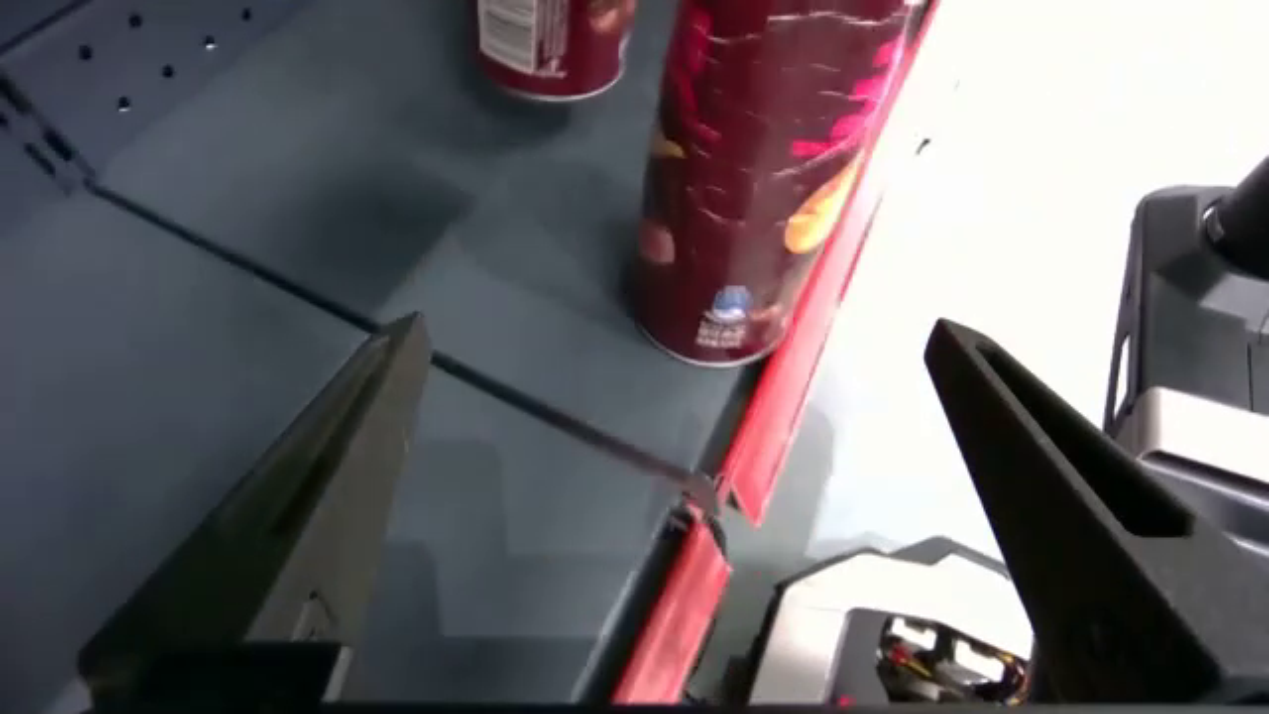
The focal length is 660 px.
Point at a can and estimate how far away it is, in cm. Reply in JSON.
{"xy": [782, 66], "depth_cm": 15.2}
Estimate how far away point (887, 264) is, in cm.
148.6
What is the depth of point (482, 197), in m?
0.291
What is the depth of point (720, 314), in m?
0.229
